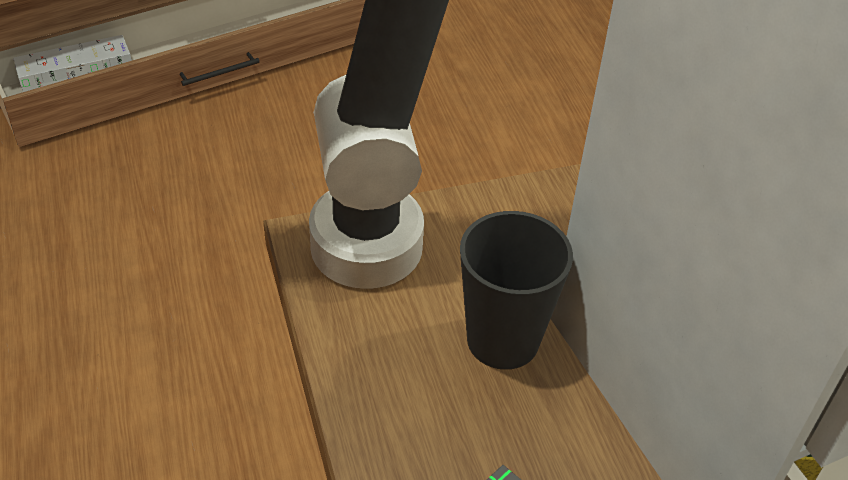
Depth to pixel (331,246), please. Measure in mm. Roughly is fine.
Answer: 715 mm from the camera.
Judge whether the cup @ (513,265) lies more than 910 mm away from the camera.
Answer: no
What's the straight distance from pixel (303,52) over to the cup @ (513,265), in mm? Roughly is fine.
Answer: Estimated: 1606 mm.
